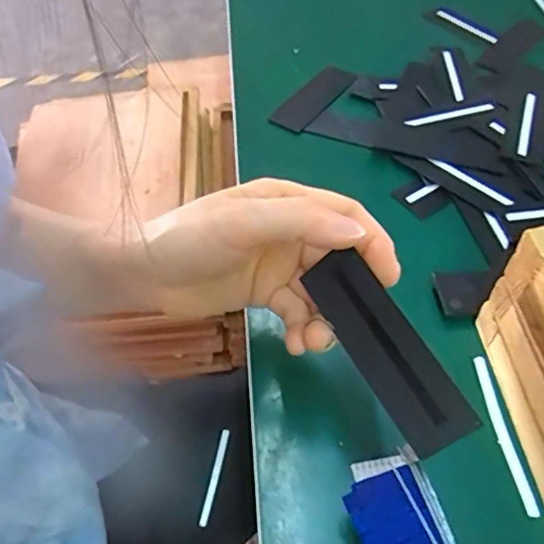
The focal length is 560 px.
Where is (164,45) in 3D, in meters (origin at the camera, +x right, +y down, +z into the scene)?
(-0.440, -0.925, 2.256)

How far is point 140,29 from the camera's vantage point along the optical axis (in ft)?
7.49

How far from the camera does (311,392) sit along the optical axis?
30.2cm

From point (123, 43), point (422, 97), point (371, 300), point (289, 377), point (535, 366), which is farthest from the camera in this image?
point (123, 43)

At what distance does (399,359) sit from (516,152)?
0.25 metres

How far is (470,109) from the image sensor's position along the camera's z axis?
1.474 feet

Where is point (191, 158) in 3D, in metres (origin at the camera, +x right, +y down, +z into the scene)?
(-0.145, -0.205, 1.002)

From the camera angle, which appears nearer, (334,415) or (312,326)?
(312,326)

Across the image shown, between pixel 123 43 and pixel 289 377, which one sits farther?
pixel 123 43

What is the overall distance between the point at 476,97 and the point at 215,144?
0.77 meters

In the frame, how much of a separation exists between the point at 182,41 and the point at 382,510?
2319 mm

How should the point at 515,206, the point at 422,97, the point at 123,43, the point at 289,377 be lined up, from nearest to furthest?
the point at 289,377 < the point at 515,206 < the point at 422,97 < the point at 123,43

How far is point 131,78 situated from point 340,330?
1.71 meters

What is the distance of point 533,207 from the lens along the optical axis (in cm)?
38.5

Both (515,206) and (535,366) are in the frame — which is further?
(515,206)

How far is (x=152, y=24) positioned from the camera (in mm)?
2297

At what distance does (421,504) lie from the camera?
237 mm

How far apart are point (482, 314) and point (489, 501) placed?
0.10m

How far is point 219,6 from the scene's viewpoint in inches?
96.49

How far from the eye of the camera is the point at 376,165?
0.41 metres

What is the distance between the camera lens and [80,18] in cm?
202.7

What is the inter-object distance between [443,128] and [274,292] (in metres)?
0.23

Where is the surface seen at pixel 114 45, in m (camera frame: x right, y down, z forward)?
(-0.644, -0.925, 2.237)
